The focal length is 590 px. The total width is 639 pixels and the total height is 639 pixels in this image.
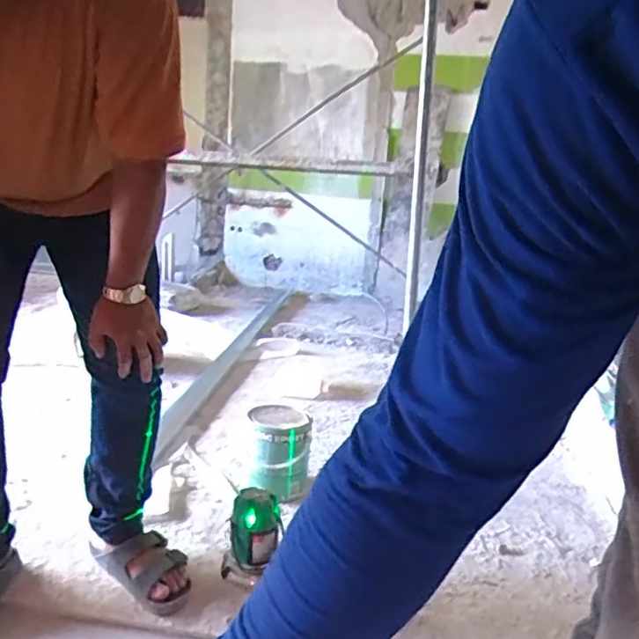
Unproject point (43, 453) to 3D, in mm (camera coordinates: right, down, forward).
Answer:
(-706, 343, 1499)

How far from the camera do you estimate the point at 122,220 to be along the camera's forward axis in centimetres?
85.7

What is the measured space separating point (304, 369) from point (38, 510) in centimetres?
126.3

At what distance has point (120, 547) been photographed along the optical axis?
42.53 inches

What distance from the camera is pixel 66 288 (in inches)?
39.53

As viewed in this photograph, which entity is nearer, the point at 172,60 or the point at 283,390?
the point at 172,60

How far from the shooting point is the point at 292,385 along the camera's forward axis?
2.25 metres

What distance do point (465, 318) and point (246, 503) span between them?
0.88 meters

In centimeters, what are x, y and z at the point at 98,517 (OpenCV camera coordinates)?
(-41.9, 37.6, 110.9)

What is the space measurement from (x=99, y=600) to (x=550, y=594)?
2.893 ft

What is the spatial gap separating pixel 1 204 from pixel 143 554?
0.65 meters

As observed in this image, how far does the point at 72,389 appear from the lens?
1998 mm

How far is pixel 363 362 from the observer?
8.518 ft

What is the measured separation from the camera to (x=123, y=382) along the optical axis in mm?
1009

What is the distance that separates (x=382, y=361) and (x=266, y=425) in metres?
1.27

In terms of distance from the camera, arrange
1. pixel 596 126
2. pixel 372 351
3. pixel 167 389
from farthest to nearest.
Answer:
pixel 372 351
pixel 167 389
pixel 596 126

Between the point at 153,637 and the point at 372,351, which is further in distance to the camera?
the point at 372,351

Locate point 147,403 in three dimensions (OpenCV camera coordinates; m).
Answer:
(-0.311, 0.152, 1.058)

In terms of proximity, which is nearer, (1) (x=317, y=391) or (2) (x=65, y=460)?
(2) (x=65, y=460)

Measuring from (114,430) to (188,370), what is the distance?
1.36 m

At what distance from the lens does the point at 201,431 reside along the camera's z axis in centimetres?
175.6

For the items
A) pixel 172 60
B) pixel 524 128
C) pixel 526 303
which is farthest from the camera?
pixel 172 60

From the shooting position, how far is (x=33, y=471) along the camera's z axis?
1432 millimetres
